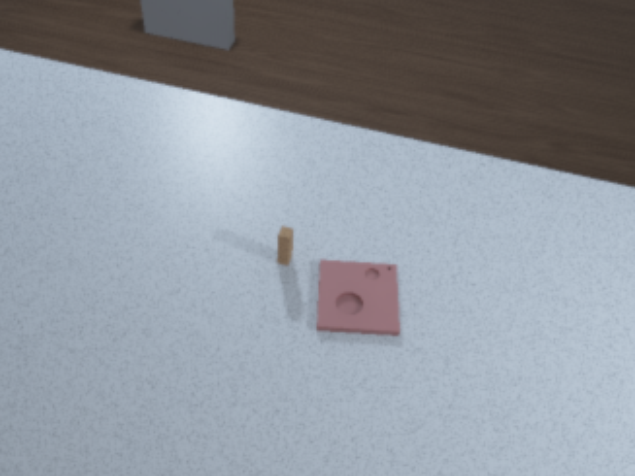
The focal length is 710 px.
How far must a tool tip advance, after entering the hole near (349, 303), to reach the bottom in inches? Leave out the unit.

0.2

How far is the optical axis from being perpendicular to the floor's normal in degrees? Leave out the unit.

48

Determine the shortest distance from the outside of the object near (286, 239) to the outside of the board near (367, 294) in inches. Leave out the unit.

1.4

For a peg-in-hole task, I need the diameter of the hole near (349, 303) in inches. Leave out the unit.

1.3

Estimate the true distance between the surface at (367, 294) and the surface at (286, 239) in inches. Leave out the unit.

4.6

